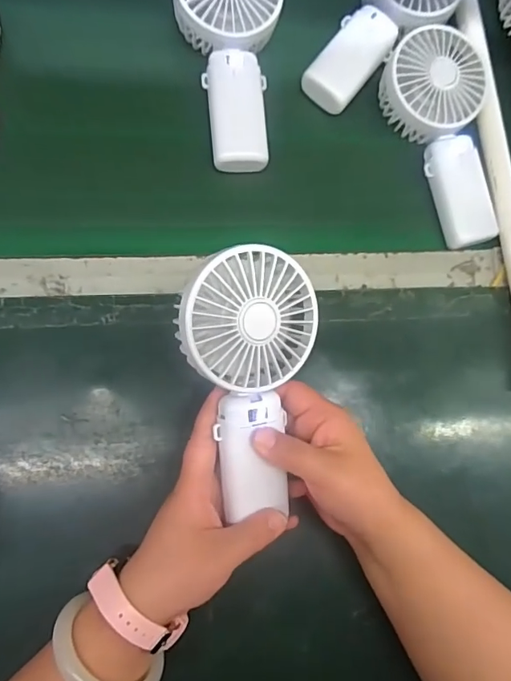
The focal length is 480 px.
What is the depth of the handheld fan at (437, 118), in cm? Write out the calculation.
Endpoints: (431, 24), (450, 249)
Physical size ≈ 19.7 cm
Size in pixels = √((450 − 431)² + (249 − 24)²) = 226 px
Depth = focal length × physical size / size in pixels = 480 × 19.7 / 226 = 41.8 cm
